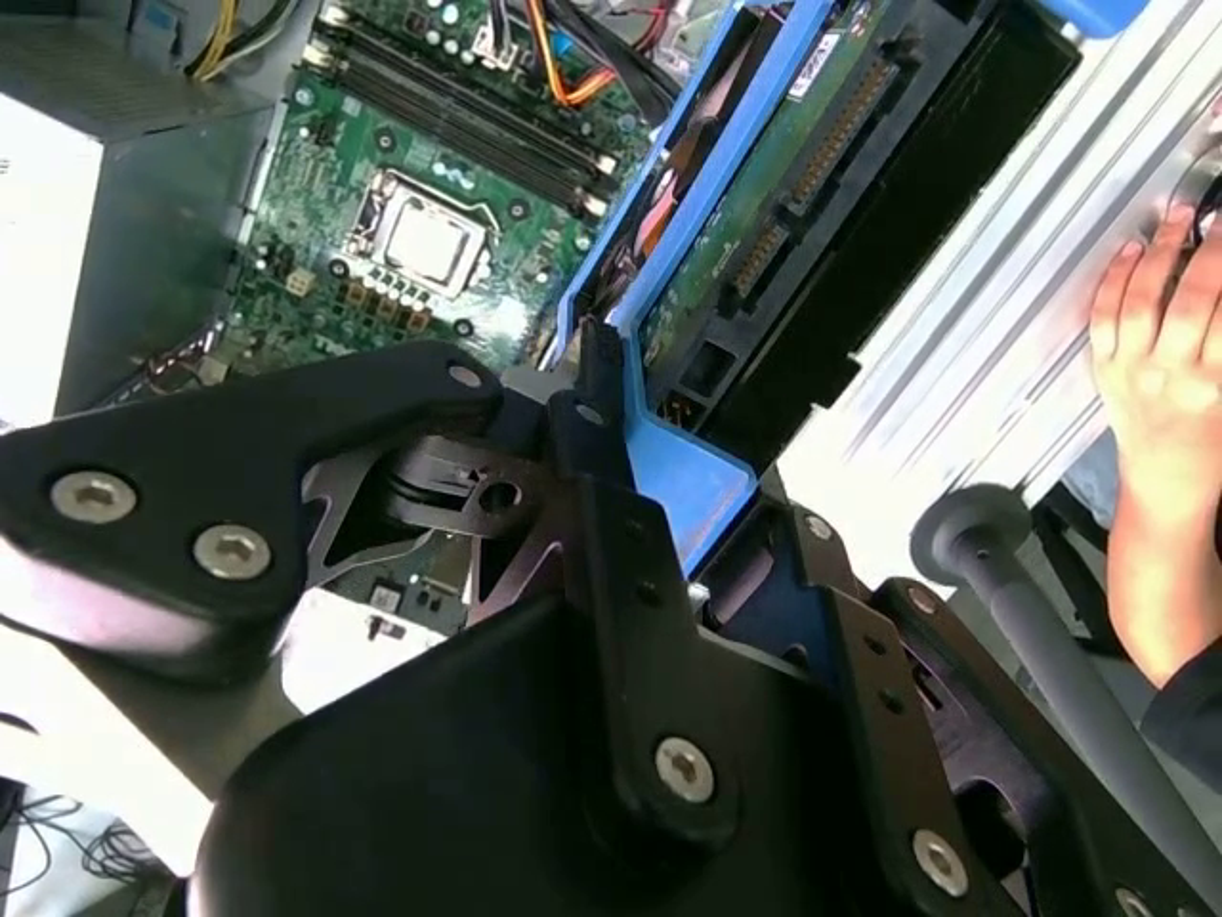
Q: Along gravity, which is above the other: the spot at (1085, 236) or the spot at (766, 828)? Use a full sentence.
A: The one that's higher is the spot at (766, 828).
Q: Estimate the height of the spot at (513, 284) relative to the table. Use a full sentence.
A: Relative to the table, the height of the spot at (513, 284) is 25 millimetres.
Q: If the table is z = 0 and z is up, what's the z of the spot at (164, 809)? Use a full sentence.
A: Relative to the table, the height of the spot at (164, 809) is 399 millimetres.
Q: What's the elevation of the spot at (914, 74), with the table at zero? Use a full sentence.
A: Relative to the table, the height of the spot at (914, 74) is 312 millimetres.
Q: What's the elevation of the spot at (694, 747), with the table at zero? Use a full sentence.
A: Relative to the table, the height of the spot at (694, 747) is 391 millimetres.
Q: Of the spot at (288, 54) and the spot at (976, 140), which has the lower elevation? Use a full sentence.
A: The one that's lower is the spot at (288, 54).
